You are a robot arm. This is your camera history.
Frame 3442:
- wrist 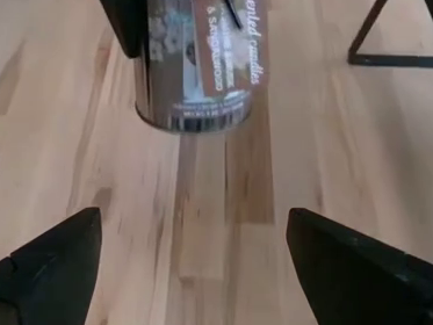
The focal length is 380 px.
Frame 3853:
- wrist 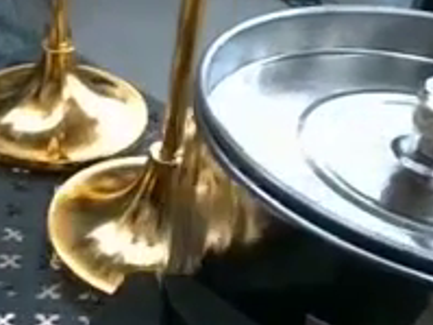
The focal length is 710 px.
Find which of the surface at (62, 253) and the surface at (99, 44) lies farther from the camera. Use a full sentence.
Of the pair the surface at (62, 253) and the surface at (99, 44), the one farther out is the surface at (99, 44).
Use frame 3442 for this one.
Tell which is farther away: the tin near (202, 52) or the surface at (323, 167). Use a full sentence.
When the tin near (202, 52) and the surface at (323, 167) are compared by camera distance, the farther is the surface at (323, 167).
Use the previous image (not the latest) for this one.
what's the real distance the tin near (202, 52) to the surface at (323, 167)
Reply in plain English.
Straight-line distance, the tin near (202, 52) to the surface at (323, 167): 8.7 inches.
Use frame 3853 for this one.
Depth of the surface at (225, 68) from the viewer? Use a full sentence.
The surface at (225, 68) is at a depth of 4.5 inches.
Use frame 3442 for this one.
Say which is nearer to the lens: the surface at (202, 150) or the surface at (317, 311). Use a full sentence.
Of the surface at (202, 150) and the surface at (317, 311), the one in front from the camera's view is the surface at (317, 311).
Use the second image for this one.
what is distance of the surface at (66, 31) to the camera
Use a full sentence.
As far as I can tell, the surface at (66, 31) is 9.5 inches from the camera.
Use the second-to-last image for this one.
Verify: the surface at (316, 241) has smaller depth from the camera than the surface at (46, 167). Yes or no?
Yes.
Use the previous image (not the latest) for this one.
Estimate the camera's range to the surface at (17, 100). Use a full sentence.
From where the picture was taken, the surface at (17, 100) is about 14.8 inches away.
